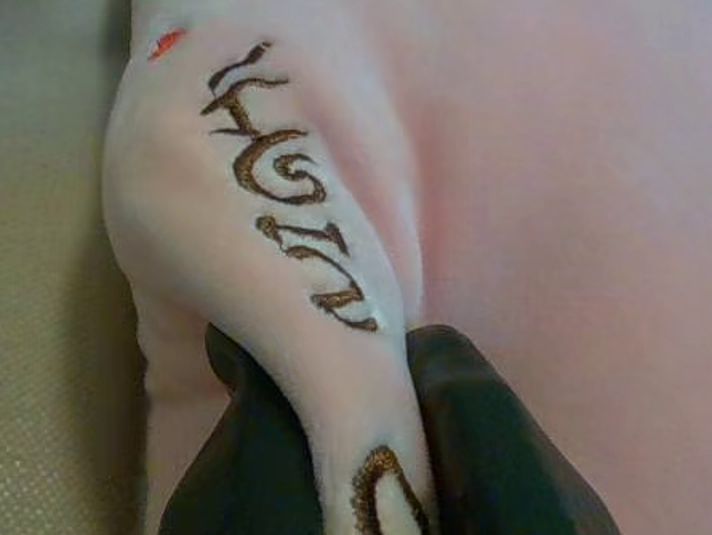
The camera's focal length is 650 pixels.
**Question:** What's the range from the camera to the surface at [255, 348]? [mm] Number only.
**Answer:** 72

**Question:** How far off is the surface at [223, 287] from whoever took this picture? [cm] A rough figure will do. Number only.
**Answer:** 8

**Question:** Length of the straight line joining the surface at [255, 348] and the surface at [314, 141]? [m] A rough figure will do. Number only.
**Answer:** 0.04

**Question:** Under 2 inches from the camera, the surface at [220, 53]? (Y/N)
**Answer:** N

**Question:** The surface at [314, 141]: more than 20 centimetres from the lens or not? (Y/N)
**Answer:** N

